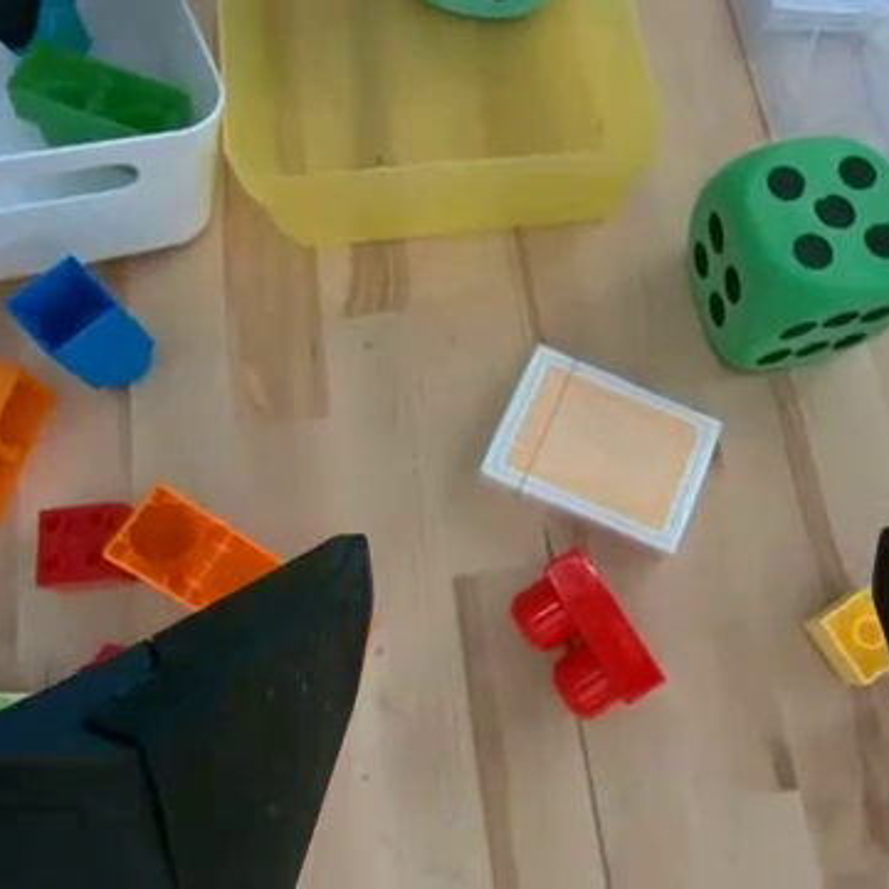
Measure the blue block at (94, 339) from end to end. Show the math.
Physical size ≈ 5.7 cm
Edges: (35, 280), (136, 381)
Apparent size = √((136 - 35)² + (381 - 280)²) = 143 px
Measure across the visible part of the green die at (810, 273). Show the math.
Physical size ≈ 9.5 cm
Edges: (768, 146), (836, 350)
Apparent size = √((836 - 768)² + (350 - 146)²) = 215 px
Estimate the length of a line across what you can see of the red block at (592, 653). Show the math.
Physical size ≈ 5.6 cm
Edges: (544, 578), (621, 699)
Apparent size = √((621 - 544)² + (699 - 578)²) = 143 px
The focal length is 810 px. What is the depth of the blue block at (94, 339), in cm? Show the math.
Depth = focal length × physical size / apparent size = 810 × 5.7 / 143 = 32.3 cm
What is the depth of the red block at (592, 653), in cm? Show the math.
Depth = focal length × physical size / apparent size = 810 × 5.6 / 143 = 31.7 cm
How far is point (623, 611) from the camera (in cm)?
35.2
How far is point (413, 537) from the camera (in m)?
0.353
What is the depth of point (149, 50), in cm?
39.9
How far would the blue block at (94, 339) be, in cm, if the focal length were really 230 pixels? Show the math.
Depth = focal length × physical size / apparent size = 230 × 5.7 / 143 = 9.2 cm
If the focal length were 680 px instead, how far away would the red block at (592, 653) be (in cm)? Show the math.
Depth = focal length × physical size / apparent size = 680 × 5.6 / 143 = 26.6 cm
